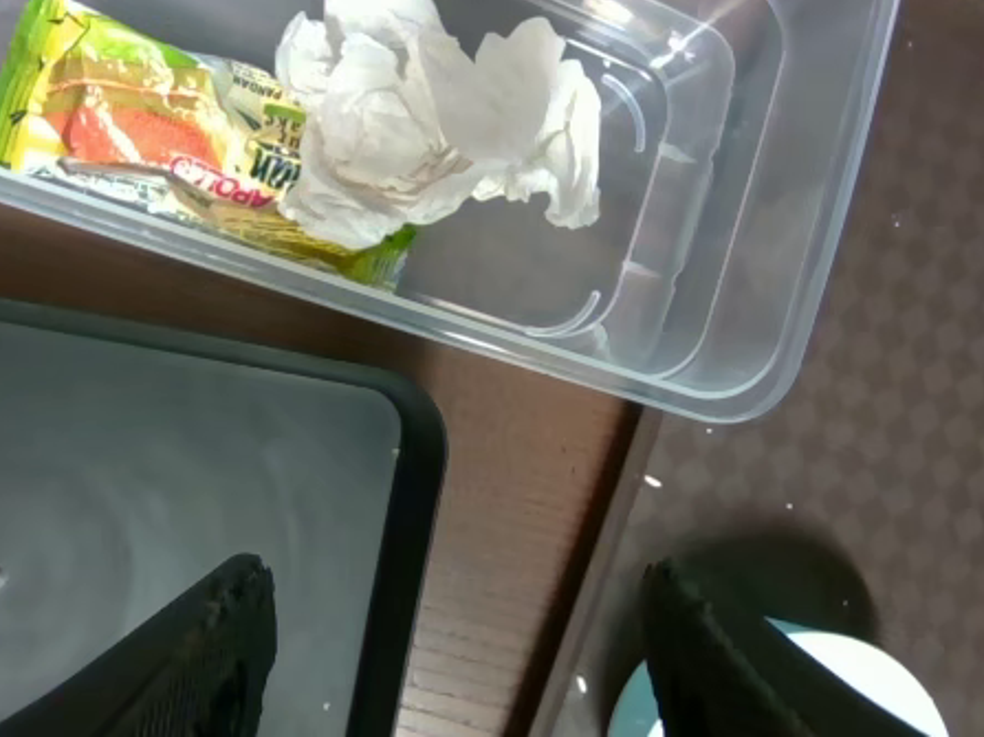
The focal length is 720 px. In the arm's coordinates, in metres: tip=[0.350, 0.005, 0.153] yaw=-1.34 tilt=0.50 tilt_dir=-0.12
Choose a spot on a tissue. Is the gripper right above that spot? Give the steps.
Tissue: at (439, 128)
Spot straight below the gripper: (369, 442)
Error right in the picture ≈ 0.013 m
Error up in the picture ≈ 0.094 m
Picture right, in the arm's axes = (cos(yaw), sin(yaw)) = (cos(-1.34), sin(-1.34)) = (0.229, -0.973)
Picture up, in the arm's axes = (-sin(yaw), cos(yaw)) = (0.973, 0.229)
Move = error right × picture right + error up × picture up = 0.013 × (0.229, -0.973) + 0.094 × (0.973, 0.229) = (0.094, 0.009) m
Target = tip + move = (0.350, 0.005) + (0.094, 0.009) = (0.444, 0.014) m
Length of the move = √(0.094² + 0.009²) = 0.094 m
Lined up (within 0.02 m)? 0.094 ≥ 0.02, so no
